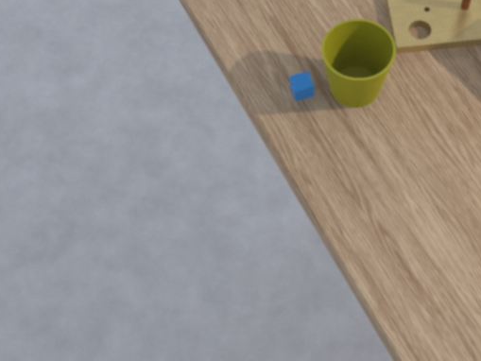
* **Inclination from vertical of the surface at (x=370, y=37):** 9°
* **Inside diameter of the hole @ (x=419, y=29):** 1.1in
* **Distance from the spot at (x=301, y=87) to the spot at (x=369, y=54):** 3.5in
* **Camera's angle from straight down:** 26°
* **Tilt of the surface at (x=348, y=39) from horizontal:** 81°
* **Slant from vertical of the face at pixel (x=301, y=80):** 90°
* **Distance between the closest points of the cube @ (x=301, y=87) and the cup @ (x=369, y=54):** 0.7in
